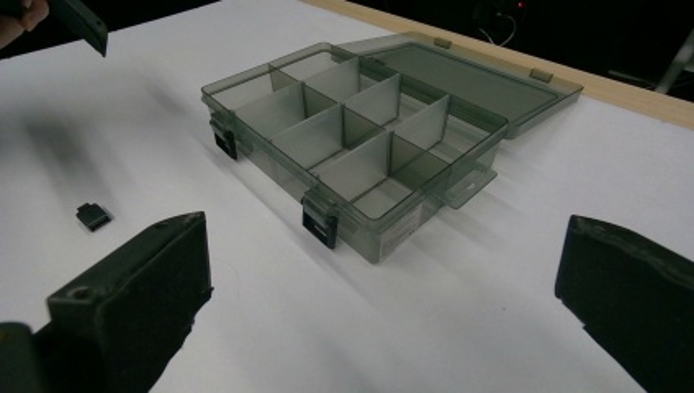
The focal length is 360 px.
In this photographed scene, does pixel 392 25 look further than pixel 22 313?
Yes

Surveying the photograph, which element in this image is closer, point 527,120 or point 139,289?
point 139,289

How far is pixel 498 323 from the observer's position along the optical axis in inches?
7.09

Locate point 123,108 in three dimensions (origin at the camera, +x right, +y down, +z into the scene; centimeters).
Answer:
(-22.0, -8.6, 34.9)

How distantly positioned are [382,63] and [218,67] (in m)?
0.18

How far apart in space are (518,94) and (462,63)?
0.08 meters

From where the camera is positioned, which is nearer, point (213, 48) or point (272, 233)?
point (272, 233)

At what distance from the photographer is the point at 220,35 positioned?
476mm

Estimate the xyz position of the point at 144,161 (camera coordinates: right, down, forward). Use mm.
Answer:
(-164, -28, 288)

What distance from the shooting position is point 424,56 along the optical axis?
1.279 feet

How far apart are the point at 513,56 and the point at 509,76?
11.1 centimetres

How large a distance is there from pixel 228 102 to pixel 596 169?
287 mm

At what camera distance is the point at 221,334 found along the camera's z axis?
182mm

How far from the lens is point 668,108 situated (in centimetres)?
31.2

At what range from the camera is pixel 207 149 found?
295mm

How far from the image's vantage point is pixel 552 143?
0.918 ft

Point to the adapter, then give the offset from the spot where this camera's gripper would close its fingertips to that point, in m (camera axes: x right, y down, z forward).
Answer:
[94, 216], offset (-0.178, 0.007, 0.124)

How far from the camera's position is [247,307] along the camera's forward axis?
19.2cm

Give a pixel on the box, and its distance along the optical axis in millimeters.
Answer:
(359,130), 257 millimeters
